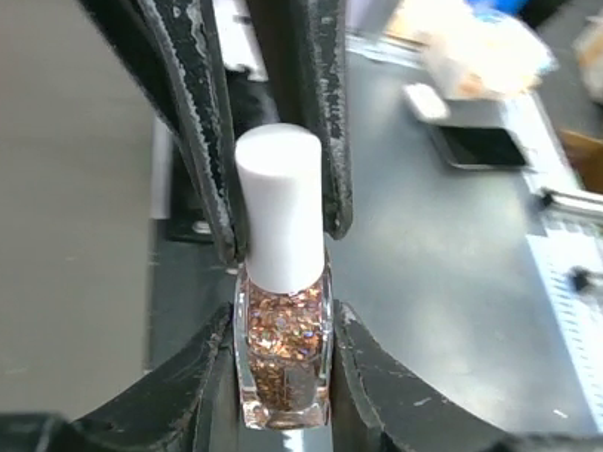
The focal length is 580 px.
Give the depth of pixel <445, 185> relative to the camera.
29.1 inches.
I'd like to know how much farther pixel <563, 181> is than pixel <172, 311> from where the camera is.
13.8 inches.
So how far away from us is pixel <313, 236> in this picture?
4.4 inches.
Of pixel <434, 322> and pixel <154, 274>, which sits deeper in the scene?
Pixel <434, 322>.
